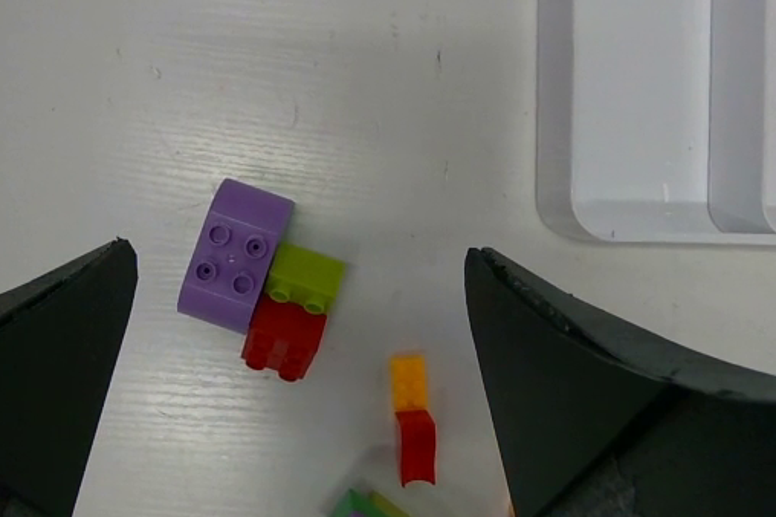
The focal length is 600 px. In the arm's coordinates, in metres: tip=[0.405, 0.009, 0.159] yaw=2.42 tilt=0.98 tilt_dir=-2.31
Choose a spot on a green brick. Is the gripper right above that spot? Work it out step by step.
Green brick: at (304, 279)
Where the gripper would land: (304, 249)
Error right in the picture ≈ 0.001 m
Error up in the picture ≈ -0.013 m
Picture right, in the arm's axes = (cos(yaw), sin(yaw)) = (cos(2.42), sin(2.42)) = (-0.751, 0.661)
Picture up, in the arm's axes = (-sin(yaw), cos(yaw)) = (-0.661, -0.751)
Move = error right * picture right + error up * picture up = 0.001 * (-0.751, 0.661) + (-0.013) * (-0.661, -0.751) = (0.008, 0.010) m
Target = tip + move = (0.405, 0.009) + (0.008, 0.010) = (0.413, 0.019) m
Length of the move = sqrt(0.008^2 + 0.010^2) = 0.013 m
Lined up (within 0.02 m)? 0.013 < 0.02, so yes
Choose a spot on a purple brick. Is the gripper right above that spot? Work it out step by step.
Purple brick: at (248, 219)
Where the gripper would land: (304, 249)
Error right in the picture ≈ -0.023 m
Error up in the picture ≈ 0.013 m
Picture right, in the arm's axes = (cos(yaw), sin(yaw)) = (cos(2.42), sin(2.42)) = (-0.751, 0.661)
Picture up, in the arm's axes = (-sin(yaw), cos(yaw)) = (-0.661, -0.751)
Move = error right * picture right + error up * picture up = -0.023 * (-0.751, 0.661) + 0.013 * (-0.661, -0.751) = (0.009, -0.025) m
Target = tip + move = (0.405, 0.009) + (0.009, -0.025) = (0.414, -0.016) m
Length of the move = sqrt(0.009^2 + (-0.025)^2) = 0.027 m
Lined up (within 0.02 m)? 0.027 >= 0.02, so no
